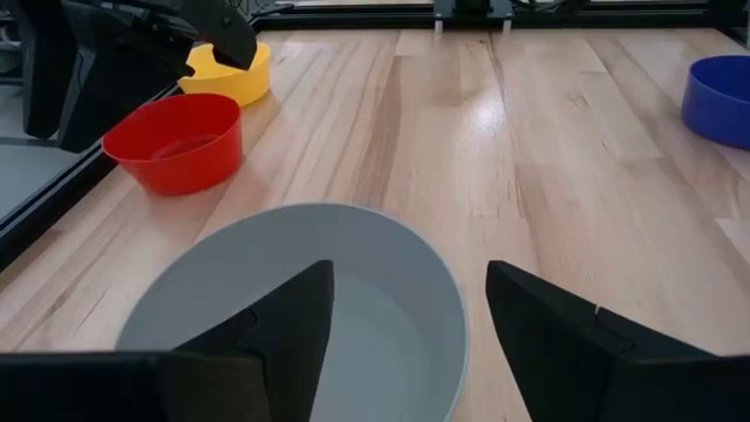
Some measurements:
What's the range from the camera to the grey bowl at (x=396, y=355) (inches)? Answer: about 8.4 in
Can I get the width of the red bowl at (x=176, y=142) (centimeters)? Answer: about 11.3 cm
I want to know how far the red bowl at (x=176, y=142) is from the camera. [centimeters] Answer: about 39.2 cm
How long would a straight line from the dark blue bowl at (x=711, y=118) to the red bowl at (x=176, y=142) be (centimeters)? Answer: about 51.9 cm
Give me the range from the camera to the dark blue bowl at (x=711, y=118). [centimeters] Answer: about 34.5 cm
